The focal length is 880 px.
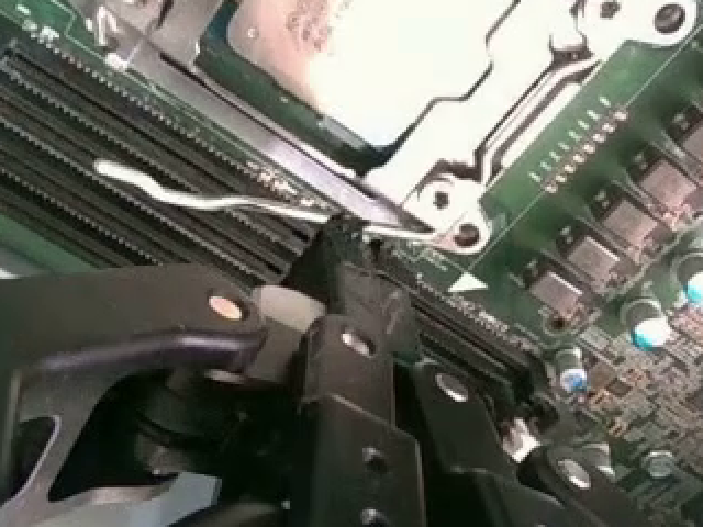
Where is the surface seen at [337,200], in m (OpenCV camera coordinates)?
(-0.003, -0.013, 0.185)

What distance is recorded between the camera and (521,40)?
6.40 inches

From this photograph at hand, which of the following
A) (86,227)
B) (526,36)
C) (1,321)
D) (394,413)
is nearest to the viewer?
(1,321)

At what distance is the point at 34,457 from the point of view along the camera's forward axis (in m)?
0.089

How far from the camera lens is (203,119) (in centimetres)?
17.6

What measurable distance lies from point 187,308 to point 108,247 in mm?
90

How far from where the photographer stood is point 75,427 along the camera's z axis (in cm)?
9.3

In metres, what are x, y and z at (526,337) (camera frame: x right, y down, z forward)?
(0.040, 0.017, 0.203)

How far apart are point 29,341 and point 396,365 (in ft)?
0.188

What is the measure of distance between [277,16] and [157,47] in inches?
0.99

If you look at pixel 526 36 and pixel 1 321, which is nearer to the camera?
pixel 1 321

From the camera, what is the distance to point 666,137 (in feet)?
0.583

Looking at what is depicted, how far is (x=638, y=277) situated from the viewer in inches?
7.67

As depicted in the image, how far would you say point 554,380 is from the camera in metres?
0.202

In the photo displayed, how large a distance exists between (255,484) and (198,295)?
0.081 feet

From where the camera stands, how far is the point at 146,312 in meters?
0.100

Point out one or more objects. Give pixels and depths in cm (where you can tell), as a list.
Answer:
- cpu cover (583, 18): 16.1 cm
- thin wire locking lever (194, 200)

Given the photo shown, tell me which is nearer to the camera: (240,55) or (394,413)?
(394,413)
